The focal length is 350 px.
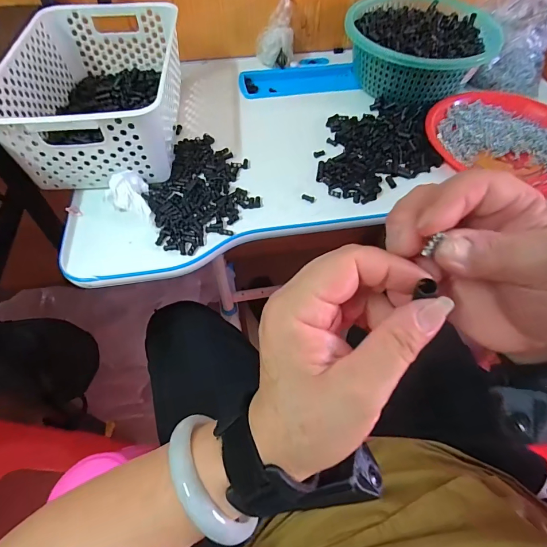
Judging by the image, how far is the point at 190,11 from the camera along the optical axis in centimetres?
64.2

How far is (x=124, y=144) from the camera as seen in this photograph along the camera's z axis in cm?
41.8

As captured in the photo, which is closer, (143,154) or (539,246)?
(539,246)

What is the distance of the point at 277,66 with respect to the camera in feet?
2.183

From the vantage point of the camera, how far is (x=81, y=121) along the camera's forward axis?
38.9 cm

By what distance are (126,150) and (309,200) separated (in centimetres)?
23.1

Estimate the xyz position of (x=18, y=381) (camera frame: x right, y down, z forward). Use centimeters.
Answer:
(-53.3, 22.6, 74.5)

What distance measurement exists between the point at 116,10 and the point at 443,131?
0.545 meters

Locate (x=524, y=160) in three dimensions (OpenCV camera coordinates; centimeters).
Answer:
(36.1, -16.2, 50.6)

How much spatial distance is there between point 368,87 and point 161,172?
14.74 inches

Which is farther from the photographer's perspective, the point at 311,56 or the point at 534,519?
the point at 311,56

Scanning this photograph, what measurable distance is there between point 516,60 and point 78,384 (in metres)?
1.026

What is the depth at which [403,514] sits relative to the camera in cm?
27.2

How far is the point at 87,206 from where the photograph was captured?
458 millimetres

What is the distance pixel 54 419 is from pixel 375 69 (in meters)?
0.909

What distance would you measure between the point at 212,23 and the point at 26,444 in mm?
813

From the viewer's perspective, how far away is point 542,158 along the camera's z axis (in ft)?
1.651

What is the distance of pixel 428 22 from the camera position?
54.5 cm

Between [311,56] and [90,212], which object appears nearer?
[90,212]

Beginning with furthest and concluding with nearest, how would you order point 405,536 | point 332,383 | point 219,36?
1. point 219,36
2. point 405,536
3. point 332,383

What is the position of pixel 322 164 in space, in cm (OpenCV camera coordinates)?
(6.9, -15.4, 49.8)

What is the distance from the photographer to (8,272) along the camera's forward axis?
873 millimetres

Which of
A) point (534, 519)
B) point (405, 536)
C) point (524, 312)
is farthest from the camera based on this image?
point (534, 519)
